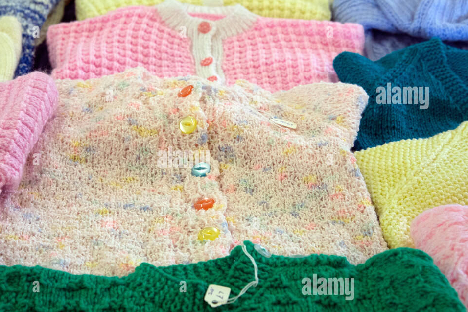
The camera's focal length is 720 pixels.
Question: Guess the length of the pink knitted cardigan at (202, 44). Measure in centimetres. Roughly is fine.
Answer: close to 29 cm

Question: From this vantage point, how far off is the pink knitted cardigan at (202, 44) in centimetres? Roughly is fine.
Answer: I'd estimate 66 cm.

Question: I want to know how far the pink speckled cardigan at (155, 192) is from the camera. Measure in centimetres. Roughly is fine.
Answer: Around 51 cm.

